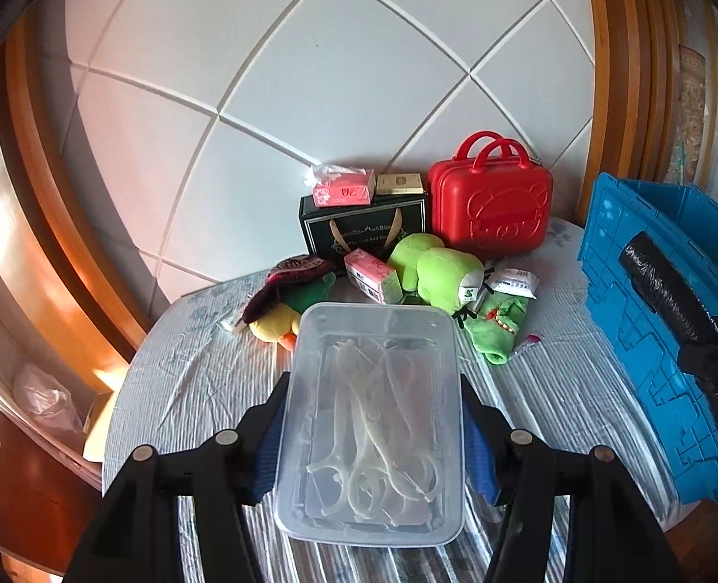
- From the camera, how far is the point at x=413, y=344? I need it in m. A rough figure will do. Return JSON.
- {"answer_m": 0.11}
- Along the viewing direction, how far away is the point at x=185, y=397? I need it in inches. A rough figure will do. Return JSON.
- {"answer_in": 21}
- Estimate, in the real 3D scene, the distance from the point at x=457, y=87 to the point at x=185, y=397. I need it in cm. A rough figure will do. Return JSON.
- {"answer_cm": 95}
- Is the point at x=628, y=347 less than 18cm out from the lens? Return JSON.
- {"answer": false}
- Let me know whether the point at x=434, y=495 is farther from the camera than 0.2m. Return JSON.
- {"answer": false}
